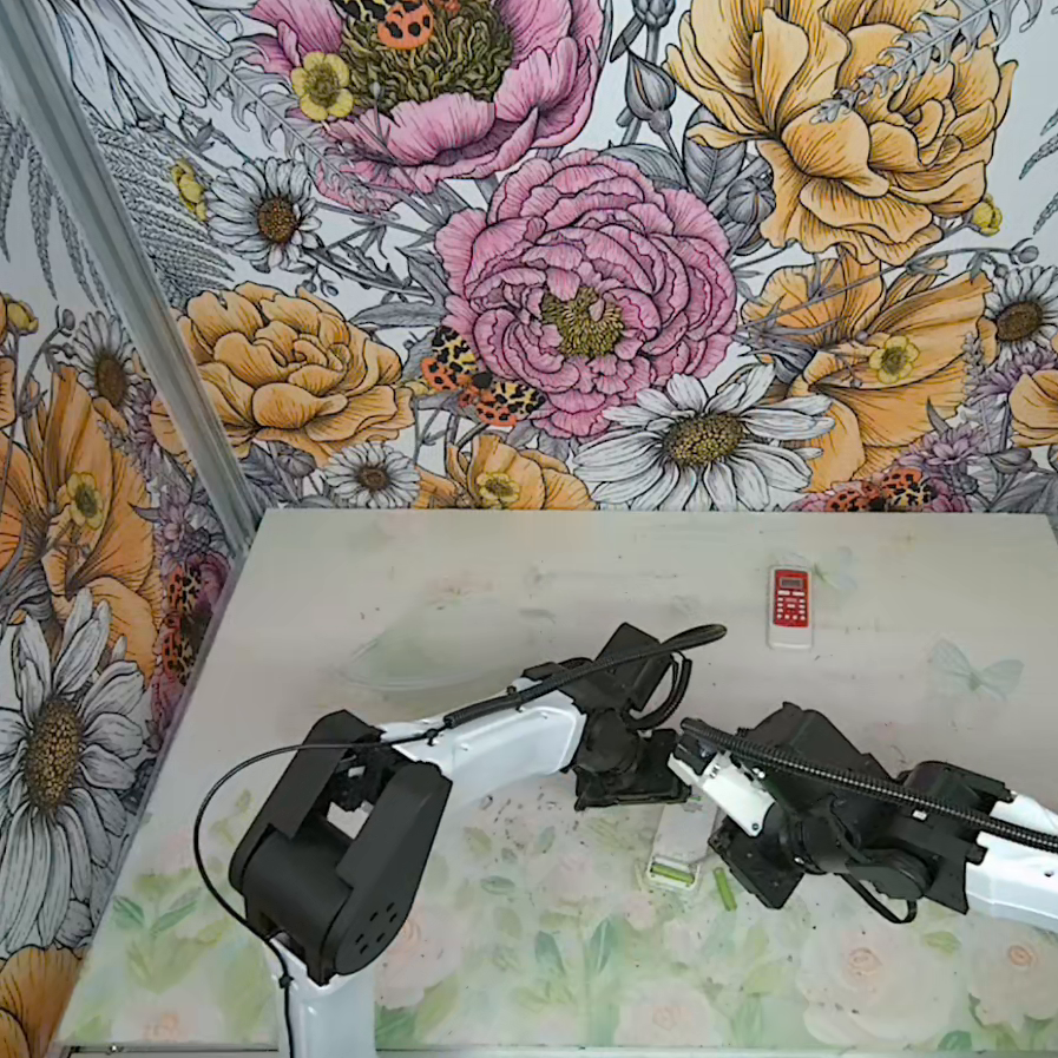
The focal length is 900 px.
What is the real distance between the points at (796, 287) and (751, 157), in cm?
15.5
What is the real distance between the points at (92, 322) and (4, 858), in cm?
53.5
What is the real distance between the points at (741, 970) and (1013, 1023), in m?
0.252
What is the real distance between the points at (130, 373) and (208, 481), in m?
0.194
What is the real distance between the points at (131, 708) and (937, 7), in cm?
107.8
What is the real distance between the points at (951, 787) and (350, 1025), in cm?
42.2
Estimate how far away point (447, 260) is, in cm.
98.5
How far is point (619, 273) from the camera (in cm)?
99.4
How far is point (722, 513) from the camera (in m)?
1.275
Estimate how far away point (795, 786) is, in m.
0.610
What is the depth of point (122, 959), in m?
0.869
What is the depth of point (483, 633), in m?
1.104
